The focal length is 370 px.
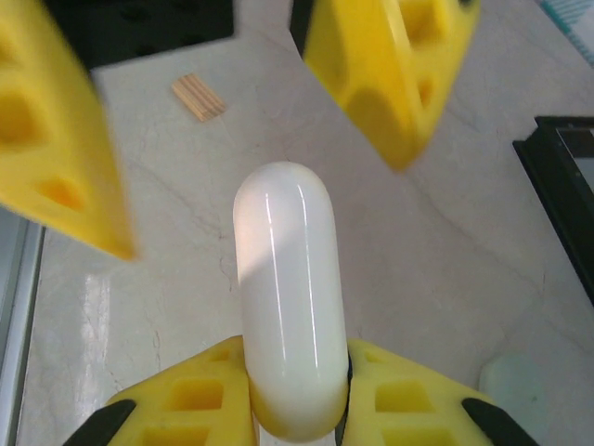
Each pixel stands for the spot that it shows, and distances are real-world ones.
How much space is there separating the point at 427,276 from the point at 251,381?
0.970 feet

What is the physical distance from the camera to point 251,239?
0.070 metres

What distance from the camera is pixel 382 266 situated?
0.335 m

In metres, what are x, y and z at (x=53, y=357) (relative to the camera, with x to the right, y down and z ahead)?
(-0.179, 0.099, 0.270)

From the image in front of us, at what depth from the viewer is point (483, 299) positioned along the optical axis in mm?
329

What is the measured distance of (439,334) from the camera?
30.9 centimetres

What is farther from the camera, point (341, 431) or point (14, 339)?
point (14, 339)

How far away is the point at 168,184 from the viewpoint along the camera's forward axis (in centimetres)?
35.4

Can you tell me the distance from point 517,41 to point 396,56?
0.608 meters

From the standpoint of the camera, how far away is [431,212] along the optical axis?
0.371 metres

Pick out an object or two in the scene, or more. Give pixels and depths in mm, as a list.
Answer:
- tan block [198,97]: 400 mm

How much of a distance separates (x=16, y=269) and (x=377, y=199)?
32.8 centimetres

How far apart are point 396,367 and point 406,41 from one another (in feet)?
0.227

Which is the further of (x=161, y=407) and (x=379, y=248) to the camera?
(x=379, y=248)

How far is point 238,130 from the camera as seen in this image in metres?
0.397

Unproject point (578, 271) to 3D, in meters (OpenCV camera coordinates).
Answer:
(0.278, 0.046, 0.351)

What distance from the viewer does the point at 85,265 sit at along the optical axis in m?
0.306

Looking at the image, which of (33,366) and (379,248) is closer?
(33,366)
